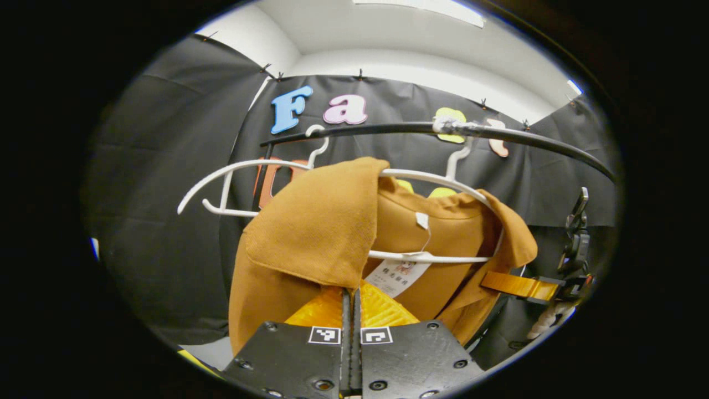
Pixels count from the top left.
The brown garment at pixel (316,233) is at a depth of 5 inches.
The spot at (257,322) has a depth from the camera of 5 inches.
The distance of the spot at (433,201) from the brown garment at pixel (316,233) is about 5 inches.
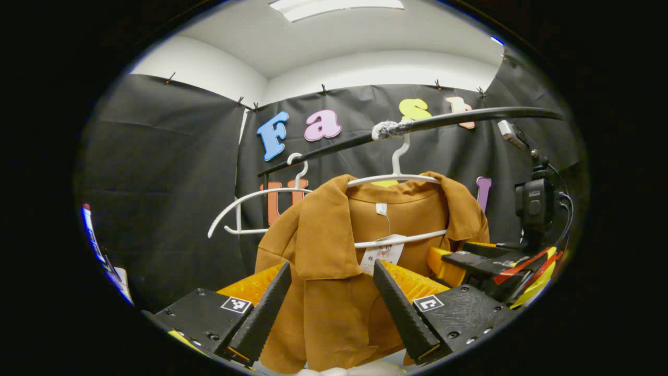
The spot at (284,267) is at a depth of 5 inches.
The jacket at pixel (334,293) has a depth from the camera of 7 inches.
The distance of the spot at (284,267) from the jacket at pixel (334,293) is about 4 inches.
